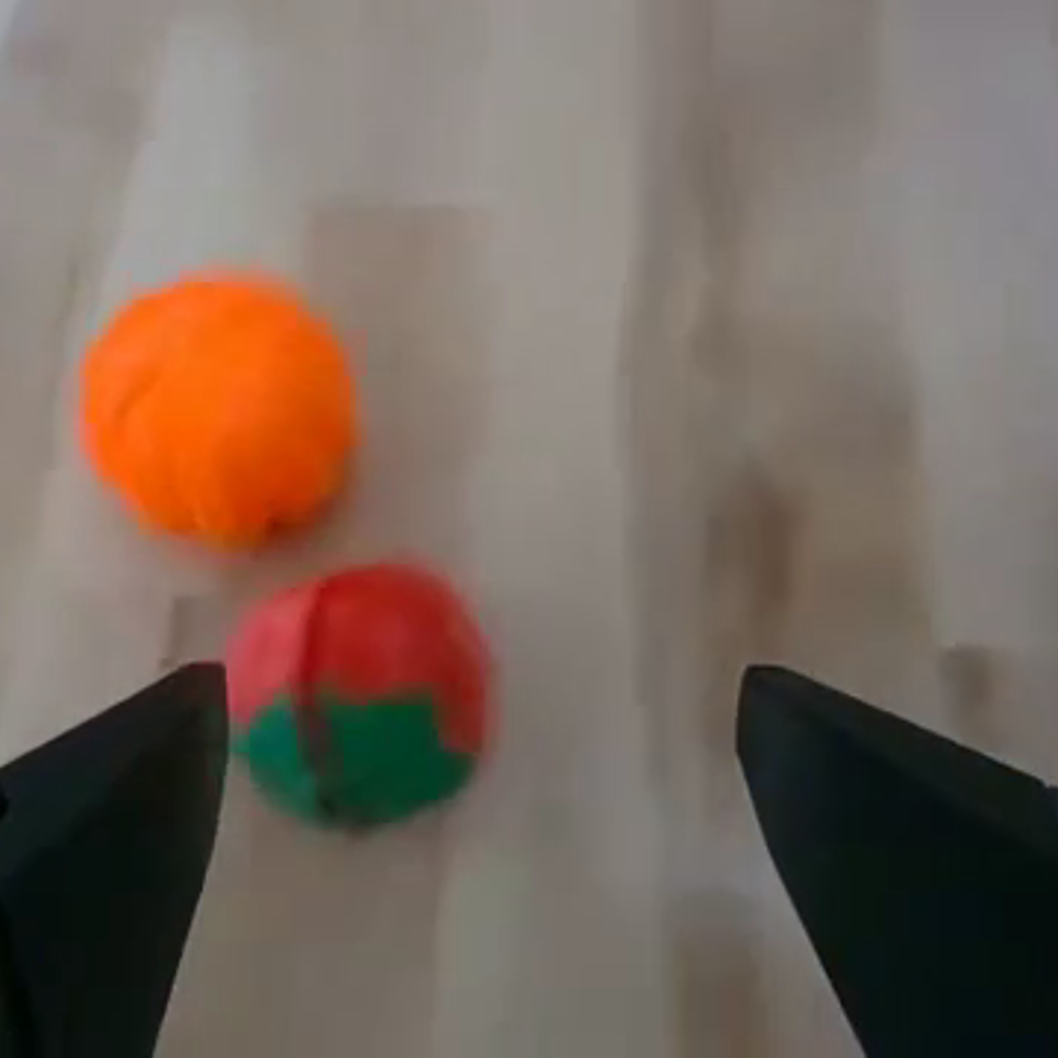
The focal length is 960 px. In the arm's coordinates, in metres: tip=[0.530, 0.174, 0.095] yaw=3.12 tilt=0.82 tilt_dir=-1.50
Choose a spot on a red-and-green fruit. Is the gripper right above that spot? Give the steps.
Red-and-green fruit: at (354, 697)
Spot straight below the gripper: (493, 816)
Error right in the image ≈ -0.019 m
Error up in the image ≈ 0.010 m
Image right, in the arm's axes = (cos(yaw), sin(yaw)) = (cos(3.12), sin(3.12)) = (-1.000, 0.022)
Image up, in the arm's axes = (-sin(yaw), cos(yaw)) = (-0.022, -1.000)
Move = error right × image right + error up × image up = -0.019 × (-1.000, 0.022) + 0.010 × (-0.022, -1.000) = (0.019, -0.010) m
Goal = tip + move = (0.530, 0.174) + (0.019, -0.010) = (0.549, 0.164) m
Length of the move = √(0.019² + (-0.010)²) = 0.021 m
Lined up (within 0.02 m)? 0.021 ≥ 0.02, so no
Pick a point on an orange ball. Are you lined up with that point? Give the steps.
Orange ball: at (218, 409)
Spot straight below the gripper: (493, 816)
Error right in the image ≈ -0.043 m
Error up in the image ≈ 0.062 m
Image right, in the arm's axes = (cos(yaw), sin(yaw)) = (cos(3.12), sin(3.12)) = (-1.000, 0.022)
Image up, in the arm's axes = (-sin(yaw), cos(yaw)) = (-0.022, -1.000)
Move = error right × image right + error up × image up = -0.043 × (-1.000, 0.022) + 0.062 × (-0.022, -1.000) = (0.042, -0.063) m
Goal = tip + move = (0.530, 0.174) + (0.042, -0.063) = (0.572, 0.111) m
Length of the move = √(0.042² + (-0.063)²) = 0.076 m
Lined up (within 0.02 m)? 0.076 ≥ 0.02, so no
